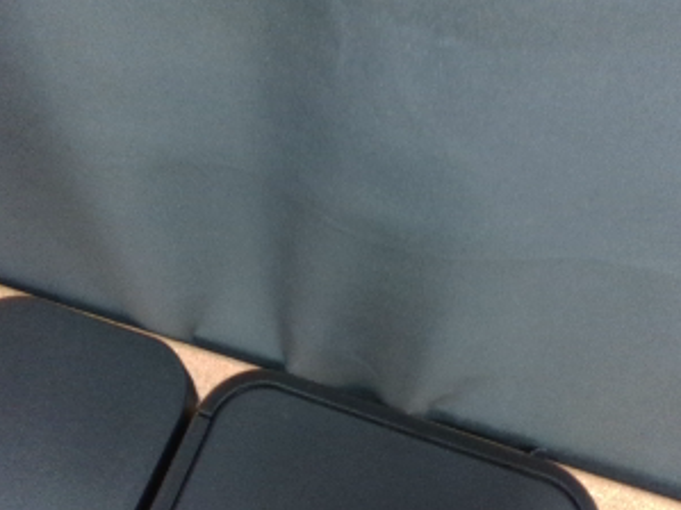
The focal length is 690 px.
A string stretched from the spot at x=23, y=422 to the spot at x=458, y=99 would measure 0.195 m.
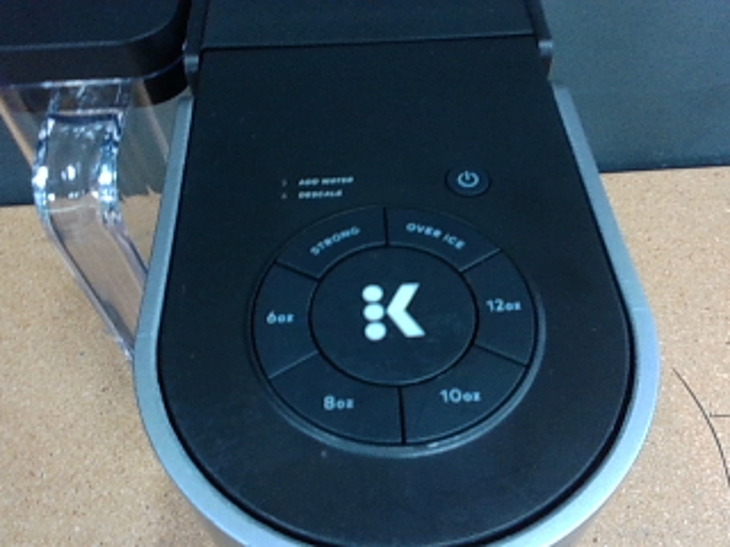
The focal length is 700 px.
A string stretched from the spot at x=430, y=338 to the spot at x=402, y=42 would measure 0.120 m.
